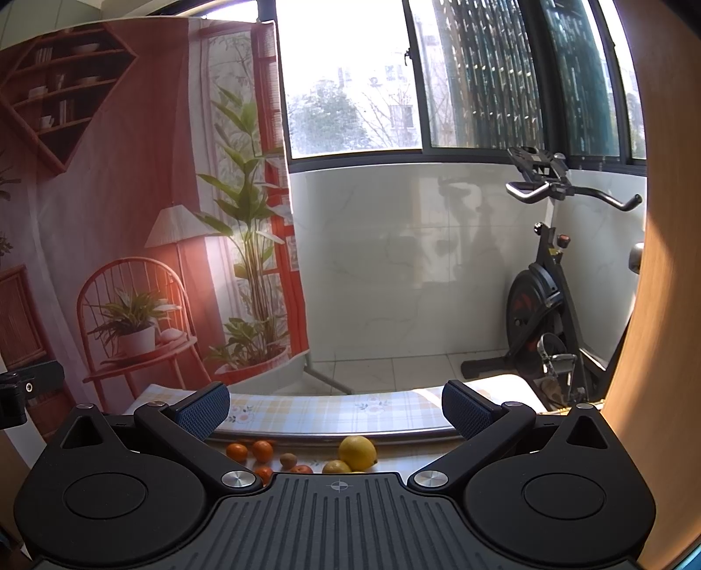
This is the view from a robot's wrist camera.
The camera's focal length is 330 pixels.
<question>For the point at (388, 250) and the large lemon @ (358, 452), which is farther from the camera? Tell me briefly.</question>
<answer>The point at (388, 250), I'd say.</answer>
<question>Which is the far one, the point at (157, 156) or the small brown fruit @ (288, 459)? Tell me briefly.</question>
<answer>It's the point at (157, 156).</answer>
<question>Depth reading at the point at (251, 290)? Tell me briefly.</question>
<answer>Roughly 1250 mm from the viewpoint.</answer>
